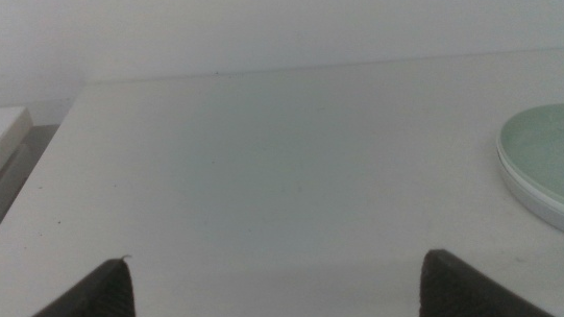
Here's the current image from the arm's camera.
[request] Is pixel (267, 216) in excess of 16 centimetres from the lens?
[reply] yes
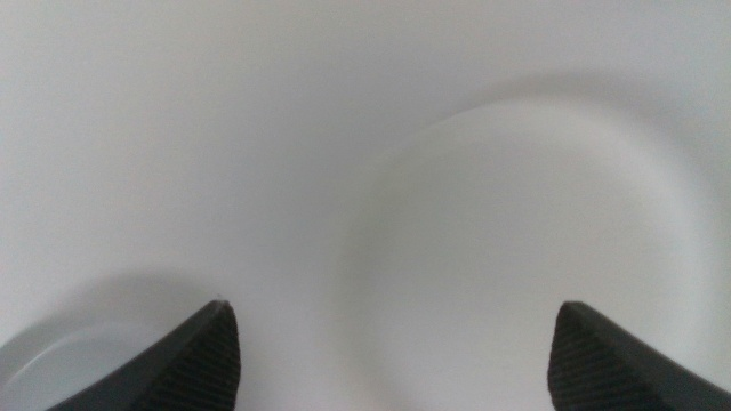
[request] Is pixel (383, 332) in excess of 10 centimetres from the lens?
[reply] yes
